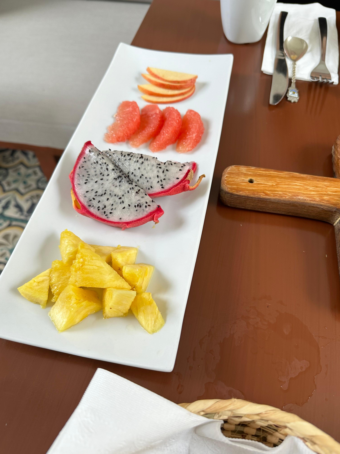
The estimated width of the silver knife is 2 centimetres.
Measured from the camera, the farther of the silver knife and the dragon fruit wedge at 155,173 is the silver knife.
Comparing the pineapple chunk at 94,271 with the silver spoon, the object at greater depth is the silver spoon.
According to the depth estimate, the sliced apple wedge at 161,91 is 56 centimetres from the camera.
